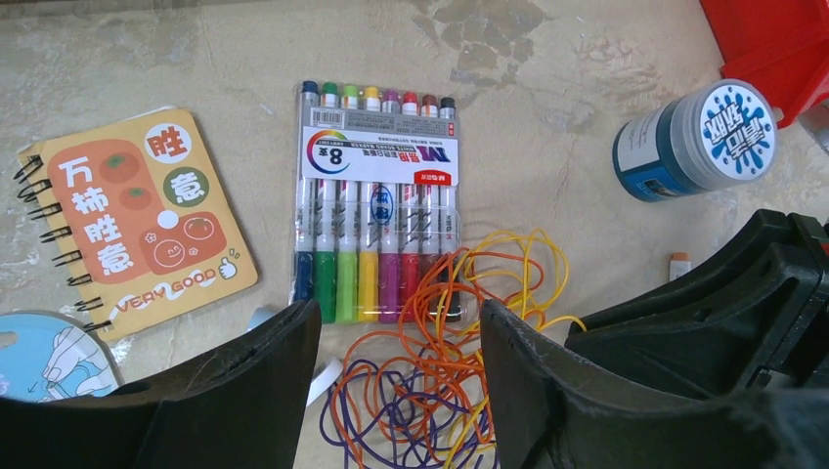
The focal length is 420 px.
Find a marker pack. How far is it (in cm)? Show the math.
Pixel: (378, 134)
Edges: (373, 320), (382, 88)
Span in pixels = sqrt((382 - 373)**2 + (320 - 88)**2) = 232 px
Real span ~ 14.0 cm
Distance = focal length * real span / span in pixels = 420 * 14.0 / 232 = 25.3 cm
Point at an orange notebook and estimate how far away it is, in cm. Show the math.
Pixel: (119, 180)
Edges: (94, 129), (173, 317)
Span in pixels = sqrt((173 - 94)**2 + (317 - 129)**2) = 204 px
Real span ~ 10.4 cm
Distance = focal length * real span / span in pixels = 420 * 10.4 / 204 = 21.4 cm
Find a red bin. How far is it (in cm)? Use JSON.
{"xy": [769, 31], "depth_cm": 30.2}
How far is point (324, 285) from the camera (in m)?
0.233
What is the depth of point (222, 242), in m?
0.225
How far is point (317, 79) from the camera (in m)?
0.254
